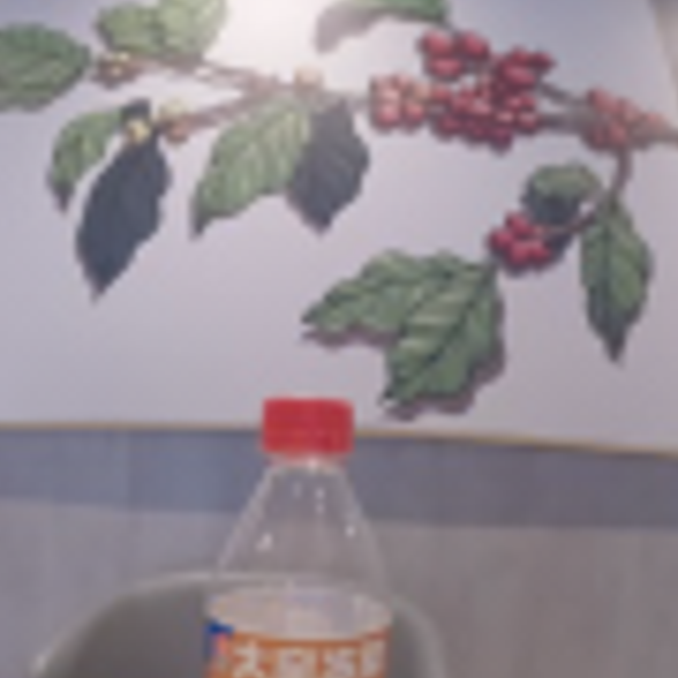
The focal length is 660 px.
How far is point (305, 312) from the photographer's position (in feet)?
4.157

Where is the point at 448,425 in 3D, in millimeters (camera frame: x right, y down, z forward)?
(207, 156, 1234)

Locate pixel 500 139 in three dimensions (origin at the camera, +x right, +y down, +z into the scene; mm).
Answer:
(345, -437, 1322)

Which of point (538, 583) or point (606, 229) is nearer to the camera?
point (538, 583)

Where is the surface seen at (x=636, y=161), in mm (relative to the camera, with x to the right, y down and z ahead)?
(659, -434, 1319)

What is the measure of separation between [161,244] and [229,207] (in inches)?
6.07

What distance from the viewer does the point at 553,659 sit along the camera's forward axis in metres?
1.179

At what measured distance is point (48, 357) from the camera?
49.84 inches

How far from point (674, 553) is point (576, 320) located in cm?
52.0

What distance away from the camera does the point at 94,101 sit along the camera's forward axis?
4.444ft

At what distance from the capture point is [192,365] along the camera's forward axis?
1.257 meters

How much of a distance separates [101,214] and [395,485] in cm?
81.0

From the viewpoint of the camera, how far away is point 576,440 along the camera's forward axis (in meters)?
1.227

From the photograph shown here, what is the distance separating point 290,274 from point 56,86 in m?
0.731

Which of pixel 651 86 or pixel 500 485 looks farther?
pixel 651 86

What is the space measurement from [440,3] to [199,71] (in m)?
0.572

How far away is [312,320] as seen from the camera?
1265 millimetres

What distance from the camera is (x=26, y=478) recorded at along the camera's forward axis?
1.252m

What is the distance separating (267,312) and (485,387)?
437mm

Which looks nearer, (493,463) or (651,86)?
(493,463)

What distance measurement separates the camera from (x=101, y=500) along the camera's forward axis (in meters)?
1.241
